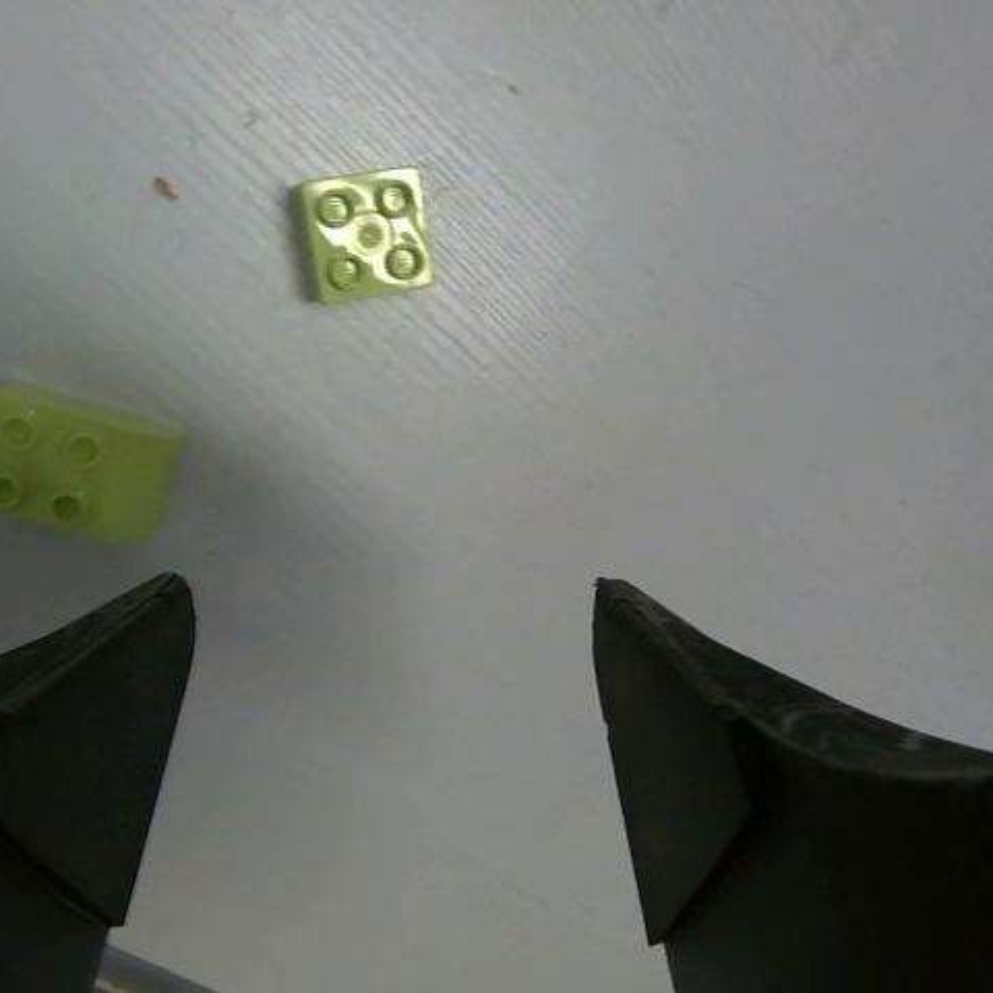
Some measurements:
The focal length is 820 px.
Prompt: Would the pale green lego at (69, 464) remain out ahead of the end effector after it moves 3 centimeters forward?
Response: yes

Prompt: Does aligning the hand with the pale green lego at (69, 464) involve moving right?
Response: no

